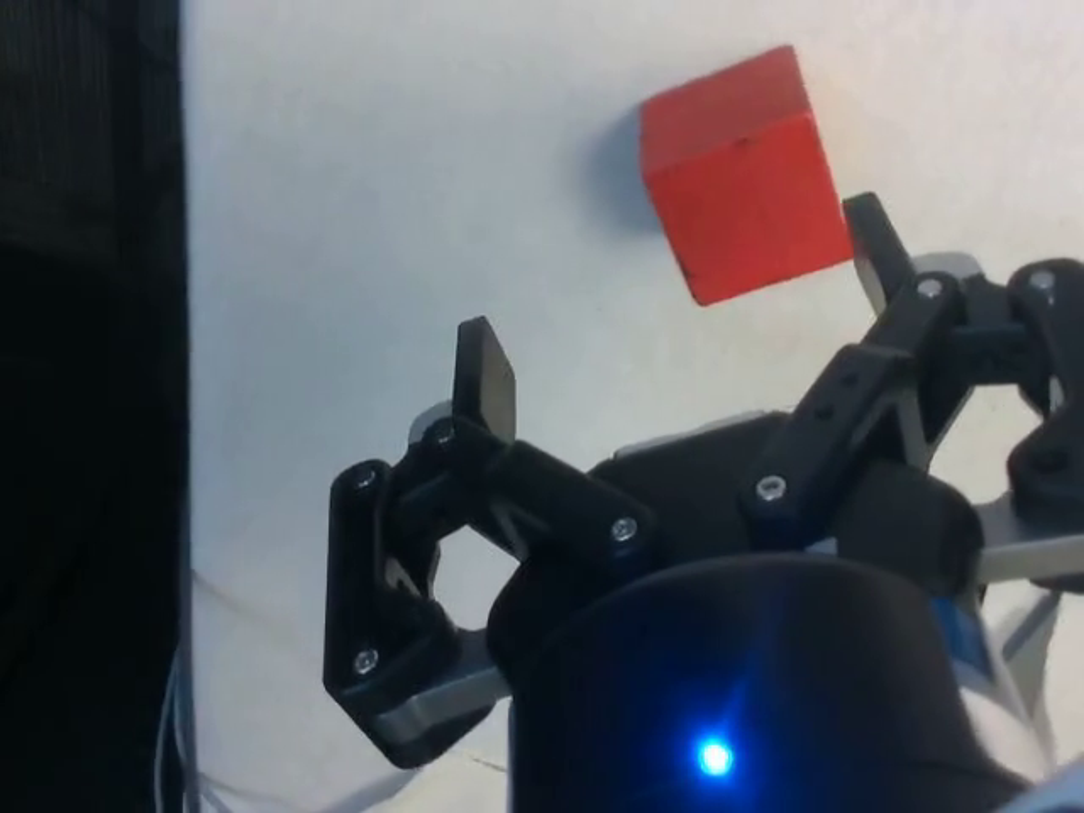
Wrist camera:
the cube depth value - 28.5 cm
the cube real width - 4.8 cm
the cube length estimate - 6.7 cm
